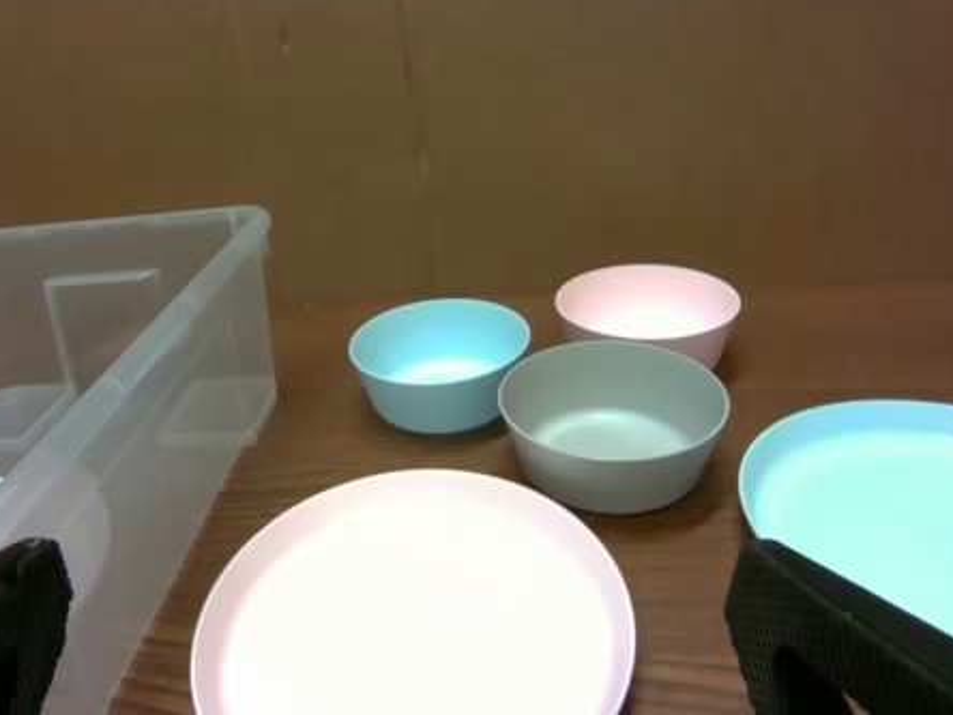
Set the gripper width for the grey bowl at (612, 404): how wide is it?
11.4 centimeters.

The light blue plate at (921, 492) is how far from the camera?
34.3 centimeters.

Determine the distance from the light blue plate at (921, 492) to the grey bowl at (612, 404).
15.8 centimeters.

